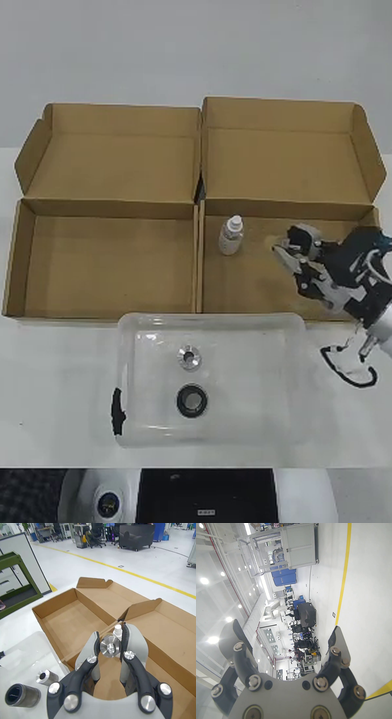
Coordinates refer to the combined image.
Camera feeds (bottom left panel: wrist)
Input: Grasp planning: width of the dark bushing @ (22, 697)? In cm, please. No need to be exact. Leave out the unit.
Output: 6
Input: Whats the length of the dark bushing @ (22, 697)
In cm, please. No need to be exact. Leave out the unit.
Output: 8
Input: Could you estimate how far the dark bushing @ (22, 697) is from the camera? In cm, please. No need to be exact. Leave out the unit.
Output: 23
